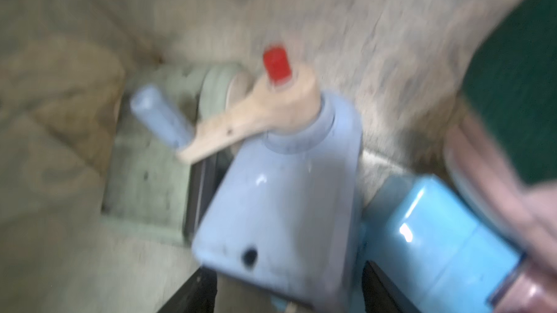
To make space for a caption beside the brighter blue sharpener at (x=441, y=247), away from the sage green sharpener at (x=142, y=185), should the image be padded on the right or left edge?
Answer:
right
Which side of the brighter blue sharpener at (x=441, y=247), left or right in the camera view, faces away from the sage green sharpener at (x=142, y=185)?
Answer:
right
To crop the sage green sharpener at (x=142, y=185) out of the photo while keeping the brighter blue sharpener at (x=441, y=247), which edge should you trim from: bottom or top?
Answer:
top
